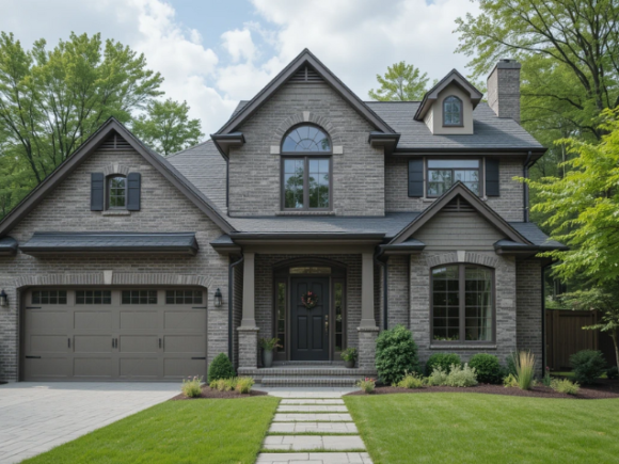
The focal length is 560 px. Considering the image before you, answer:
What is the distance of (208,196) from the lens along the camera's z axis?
16077mm

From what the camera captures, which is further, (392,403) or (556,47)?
(556,47)

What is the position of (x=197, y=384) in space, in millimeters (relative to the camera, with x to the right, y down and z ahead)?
(-2280, 3119, 11459)

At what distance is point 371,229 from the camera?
14230 millimetres

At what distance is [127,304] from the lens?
14346 mm

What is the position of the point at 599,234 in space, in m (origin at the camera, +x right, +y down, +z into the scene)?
(5.34, 0.04, 10.42)

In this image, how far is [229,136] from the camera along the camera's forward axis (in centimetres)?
1503

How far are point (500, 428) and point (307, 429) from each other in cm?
274

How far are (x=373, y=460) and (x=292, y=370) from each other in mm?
7251

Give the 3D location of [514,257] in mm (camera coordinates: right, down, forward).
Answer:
(5047, 630, 13871)

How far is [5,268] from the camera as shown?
46.5 feet

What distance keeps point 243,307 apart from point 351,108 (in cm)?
616

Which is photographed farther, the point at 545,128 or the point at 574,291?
the point at 545,128

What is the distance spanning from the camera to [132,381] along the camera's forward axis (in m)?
14.1

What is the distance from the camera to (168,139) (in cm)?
3210

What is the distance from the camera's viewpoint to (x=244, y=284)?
14.2 meters

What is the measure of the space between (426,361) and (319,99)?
7476mm

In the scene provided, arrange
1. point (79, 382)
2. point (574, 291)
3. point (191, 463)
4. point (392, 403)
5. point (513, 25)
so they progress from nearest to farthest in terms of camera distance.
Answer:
point (191, 463) → point (392, 403) → point (79, 382) → point (574, 291) → point (513, 25)

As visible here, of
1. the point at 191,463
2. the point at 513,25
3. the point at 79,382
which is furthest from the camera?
the point at 513,25

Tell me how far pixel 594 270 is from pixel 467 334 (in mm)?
3878

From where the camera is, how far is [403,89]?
31939 millimetres

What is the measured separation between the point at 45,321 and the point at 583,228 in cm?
1271
